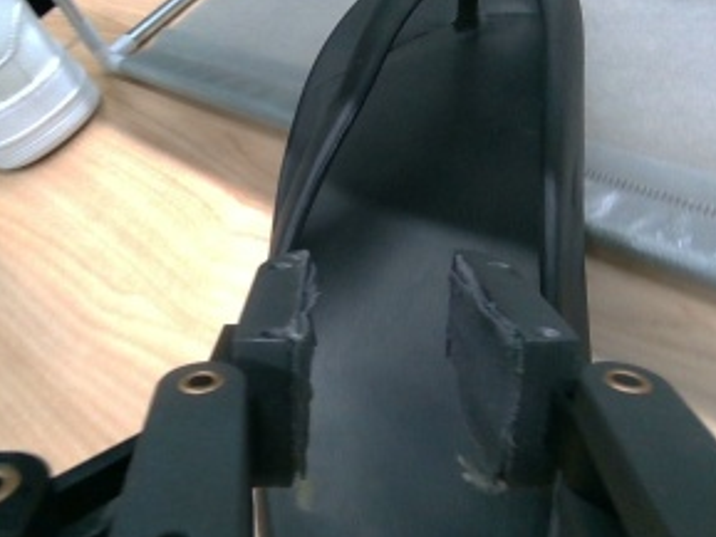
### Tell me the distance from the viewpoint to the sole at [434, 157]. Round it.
0.20 m from the camera.

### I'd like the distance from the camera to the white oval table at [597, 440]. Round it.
I can't tell, because I don't see any white oval table.

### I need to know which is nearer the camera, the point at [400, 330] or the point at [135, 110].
The point at [400, 330] is nearer the lens.

